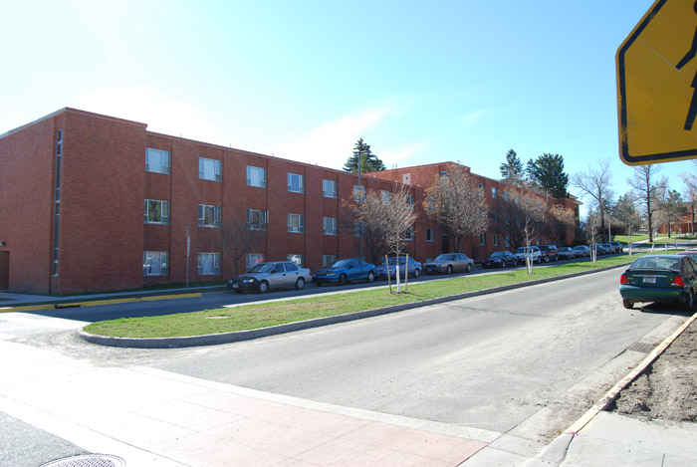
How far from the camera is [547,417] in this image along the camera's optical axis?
5273 millimetres

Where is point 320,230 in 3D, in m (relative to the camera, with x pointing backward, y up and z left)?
(-36.44, 0.23, 2.19)

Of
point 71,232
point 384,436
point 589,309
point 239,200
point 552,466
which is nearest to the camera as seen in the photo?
point 552,466

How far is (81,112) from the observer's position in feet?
77.8

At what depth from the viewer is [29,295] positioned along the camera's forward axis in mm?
23719

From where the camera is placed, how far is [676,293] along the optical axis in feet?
39.6

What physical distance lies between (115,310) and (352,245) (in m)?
24.2

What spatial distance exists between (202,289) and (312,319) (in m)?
14.4

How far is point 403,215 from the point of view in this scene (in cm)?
2970

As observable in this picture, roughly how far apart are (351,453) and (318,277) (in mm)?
23213

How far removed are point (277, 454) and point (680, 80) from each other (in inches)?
165

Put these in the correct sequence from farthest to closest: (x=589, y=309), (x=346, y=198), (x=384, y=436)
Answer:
(x=346, y=198) > (x=589, y=309) > (x=384, y=436)

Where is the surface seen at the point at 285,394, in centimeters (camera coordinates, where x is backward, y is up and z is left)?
(-634, -217, 85)

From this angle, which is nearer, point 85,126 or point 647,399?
point 647,399

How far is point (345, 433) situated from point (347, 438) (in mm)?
139

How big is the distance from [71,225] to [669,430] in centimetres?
2517

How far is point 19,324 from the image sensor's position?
13539 millimetres

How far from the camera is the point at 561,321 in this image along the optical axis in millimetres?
11742

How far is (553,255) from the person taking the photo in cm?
4922

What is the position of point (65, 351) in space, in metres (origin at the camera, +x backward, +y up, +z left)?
(-9.48, -2.38, 5.70)

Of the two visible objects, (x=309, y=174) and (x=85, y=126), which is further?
(x=309, y=174)

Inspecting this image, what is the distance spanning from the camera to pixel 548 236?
201 ft

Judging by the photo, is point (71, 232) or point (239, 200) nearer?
point (71, 232)
